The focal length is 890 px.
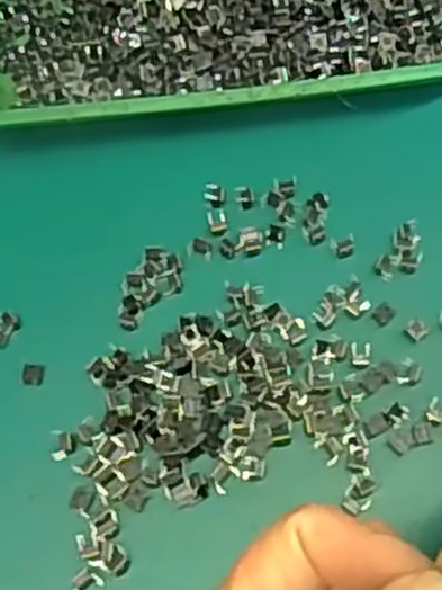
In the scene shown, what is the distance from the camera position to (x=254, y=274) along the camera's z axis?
12.34 inches

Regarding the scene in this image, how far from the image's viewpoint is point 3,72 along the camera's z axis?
0.348 metres

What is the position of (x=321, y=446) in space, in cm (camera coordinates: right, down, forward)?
(3.3, 4.9, 29.0)

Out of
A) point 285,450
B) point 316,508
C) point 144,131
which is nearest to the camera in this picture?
point 316,508

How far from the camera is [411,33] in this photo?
0.336m

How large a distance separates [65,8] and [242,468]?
0.628 ft

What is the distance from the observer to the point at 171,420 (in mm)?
295

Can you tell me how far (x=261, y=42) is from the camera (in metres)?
0.323

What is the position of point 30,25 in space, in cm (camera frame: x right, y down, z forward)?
(-7.5, -10.7, 34.9)

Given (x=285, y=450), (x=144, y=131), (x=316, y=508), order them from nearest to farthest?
(x=316, y=508), (x=285, y=450), (x=144, y=131)

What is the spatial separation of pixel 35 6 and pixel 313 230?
14.5 cm

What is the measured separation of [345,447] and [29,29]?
202 millimetres

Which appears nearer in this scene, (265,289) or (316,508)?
(316,508)

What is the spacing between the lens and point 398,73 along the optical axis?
0.319m

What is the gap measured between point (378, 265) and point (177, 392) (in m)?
0.083

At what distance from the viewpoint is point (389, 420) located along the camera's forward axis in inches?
11.43

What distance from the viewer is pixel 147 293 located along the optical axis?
0.313 m

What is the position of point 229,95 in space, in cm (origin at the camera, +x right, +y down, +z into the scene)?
(0.3, -7.3, 32.0)

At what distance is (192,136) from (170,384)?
9.5 centimetres

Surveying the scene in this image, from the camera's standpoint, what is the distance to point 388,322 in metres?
0.303

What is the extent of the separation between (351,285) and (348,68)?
83 millimetres

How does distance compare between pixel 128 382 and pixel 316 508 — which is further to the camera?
pixel 128 382
